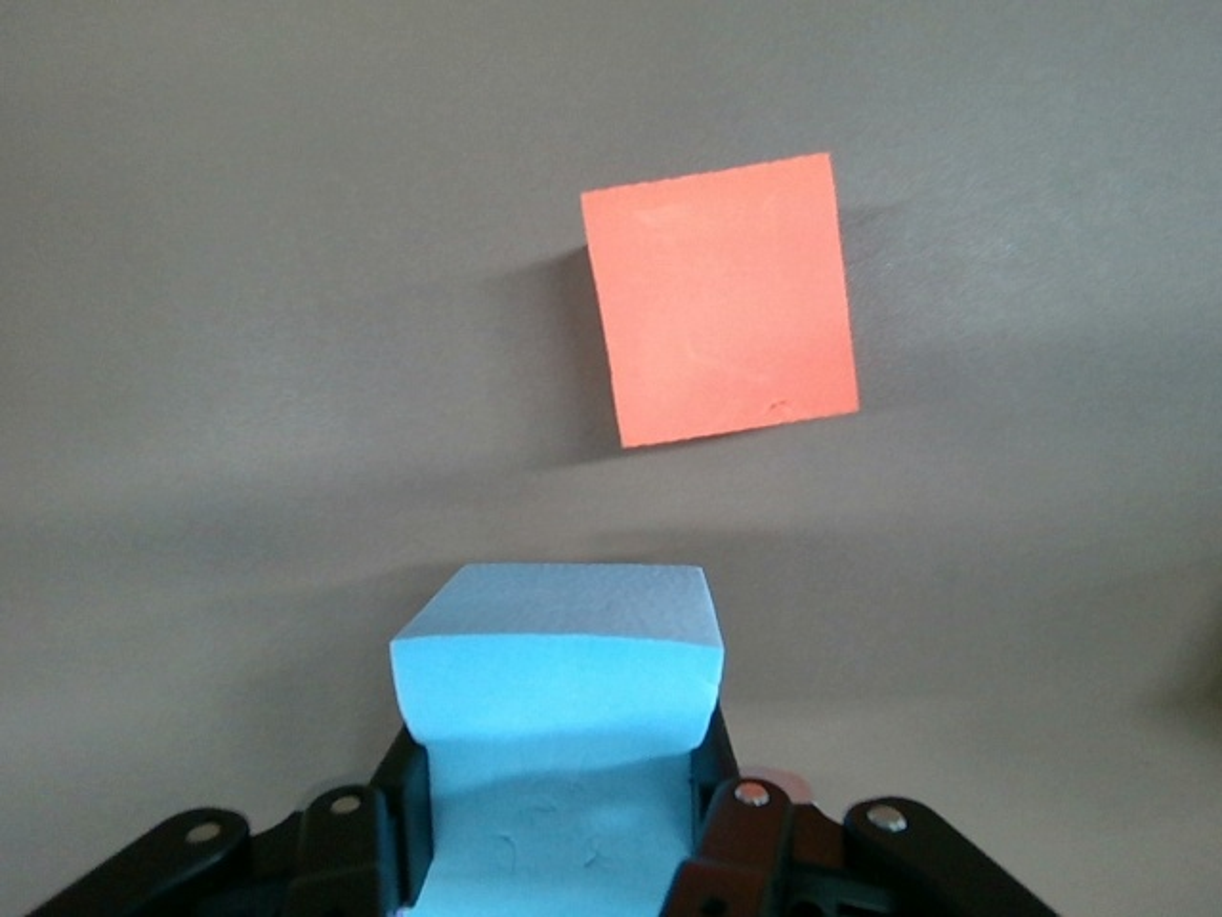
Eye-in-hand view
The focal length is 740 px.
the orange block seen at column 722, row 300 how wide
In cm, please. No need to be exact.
6 centimeters
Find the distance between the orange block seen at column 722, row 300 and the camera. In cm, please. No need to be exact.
18 centimeters
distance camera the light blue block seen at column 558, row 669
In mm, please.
133 millimeters
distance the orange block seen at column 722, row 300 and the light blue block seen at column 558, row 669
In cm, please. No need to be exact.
9 centimeters
